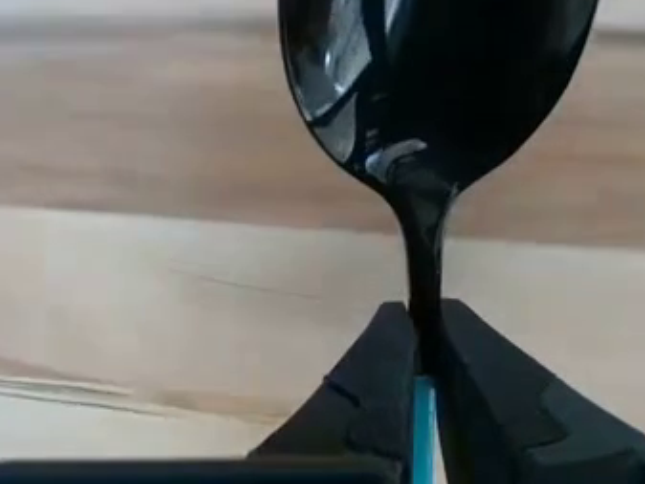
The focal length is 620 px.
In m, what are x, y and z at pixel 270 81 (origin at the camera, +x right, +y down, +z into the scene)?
(-0.011, -0.034, 0.129)

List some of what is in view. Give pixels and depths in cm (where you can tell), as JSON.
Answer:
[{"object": "spoon", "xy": [448, 8], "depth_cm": 9.1}, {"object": "teal handle", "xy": [420, 431]}]

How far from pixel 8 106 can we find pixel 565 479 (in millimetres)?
136

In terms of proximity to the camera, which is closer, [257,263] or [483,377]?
[483,377]

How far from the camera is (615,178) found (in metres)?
0.13

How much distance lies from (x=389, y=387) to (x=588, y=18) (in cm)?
6.5

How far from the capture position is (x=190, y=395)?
6.39 inches

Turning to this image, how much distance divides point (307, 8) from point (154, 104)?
0.05m

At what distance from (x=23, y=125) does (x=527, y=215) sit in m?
0.11

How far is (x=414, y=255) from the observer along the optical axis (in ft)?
0.33

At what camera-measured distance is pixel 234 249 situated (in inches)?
5.72

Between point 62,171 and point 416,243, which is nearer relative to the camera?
point 416,243

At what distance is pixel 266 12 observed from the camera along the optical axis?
0.12 meters

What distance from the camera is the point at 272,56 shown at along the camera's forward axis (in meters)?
0.13

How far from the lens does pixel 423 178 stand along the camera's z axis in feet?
0.32

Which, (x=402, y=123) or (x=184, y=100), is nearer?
(x=402, y=123)

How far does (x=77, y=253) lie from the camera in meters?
0.15

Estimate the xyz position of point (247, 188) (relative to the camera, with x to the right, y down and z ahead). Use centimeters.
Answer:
(-1.6, -1.2, 13.9)
